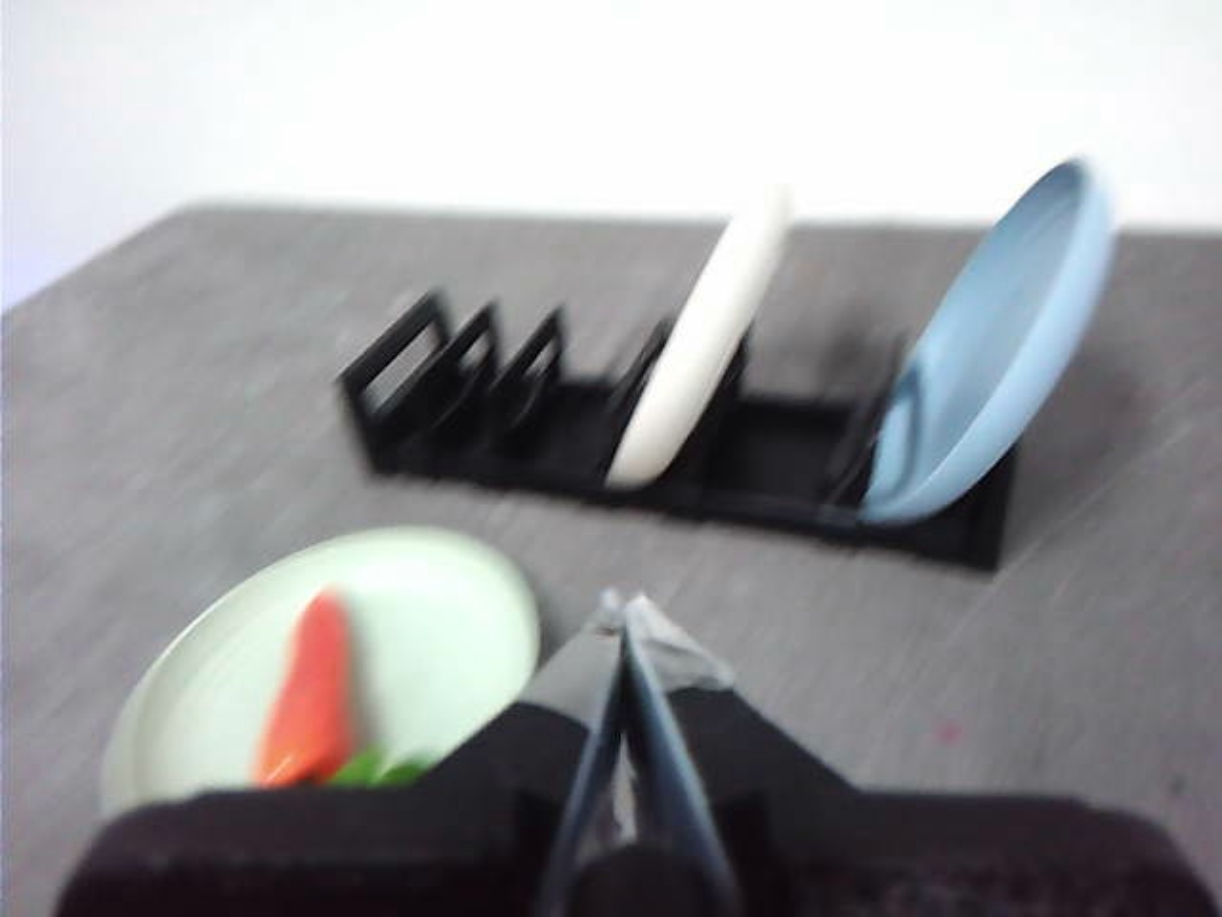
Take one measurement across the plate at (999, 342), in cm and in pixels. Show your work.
Real size ~ 18.1 cm
Edges: (892, 522), (1095, 178)
Size in the image = sqrt((1095 - 892)**2 + (522 - 178)**2) = 399 px
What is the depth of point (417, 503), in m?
0.563
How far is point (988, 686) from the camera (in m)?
0.402
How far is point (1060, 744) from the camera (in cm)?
37.6
